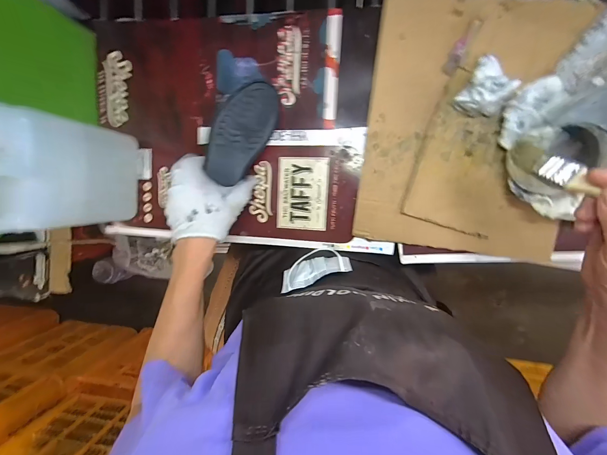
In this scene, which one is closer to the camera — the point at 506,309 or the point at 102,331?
the point at 506,309

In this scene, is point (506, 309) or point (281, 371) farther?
point (506, 309)

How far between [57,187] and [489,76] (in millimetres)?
509

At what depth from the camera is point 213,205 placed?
35.7 cm

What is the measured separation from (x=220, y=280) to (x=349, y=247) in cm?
35.7

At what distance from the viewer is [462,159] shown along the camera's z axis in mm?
361

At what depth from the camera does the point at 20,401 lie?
3.078 feet

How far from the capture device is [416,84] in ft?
1.19

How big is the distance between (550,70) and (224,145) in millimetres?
420

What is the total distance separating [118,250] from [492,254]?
3.930ft

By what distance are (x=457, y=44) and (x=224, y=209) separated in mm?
353

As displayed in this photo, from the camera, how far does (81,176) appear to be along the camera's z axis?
1.130 feet

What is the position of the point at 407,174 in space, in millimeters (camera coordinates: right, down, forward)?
(137, -69, 374)

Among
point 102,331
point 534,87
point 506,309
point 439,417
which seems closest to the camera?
point 439,417

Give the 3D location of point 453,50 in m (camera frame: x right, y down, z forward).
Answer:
(0.185, -0.218, 0.350)

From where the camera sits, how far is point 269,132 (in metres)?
0.41

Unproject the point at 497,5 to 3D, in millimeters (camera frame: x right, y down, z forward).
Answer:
(237, -270, 345)

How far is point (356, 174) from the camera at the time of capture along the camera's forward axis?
1.294ft

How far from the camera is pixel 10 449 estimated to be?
835 mm

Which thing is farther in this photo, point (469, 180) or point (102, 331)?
point (102, 331)

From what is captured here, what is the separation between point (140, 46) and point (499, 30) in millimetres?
495

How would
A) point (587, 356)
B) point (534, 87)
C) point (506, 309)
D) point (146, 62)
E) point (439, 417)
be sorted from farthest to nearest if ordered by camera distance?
1. point (506, 309)
2. point (146, 62)
3. point (534, 87)
4. point (587, 356)
5. point (439, 417)

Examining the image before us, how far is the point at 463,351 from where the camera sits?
7.84 inches
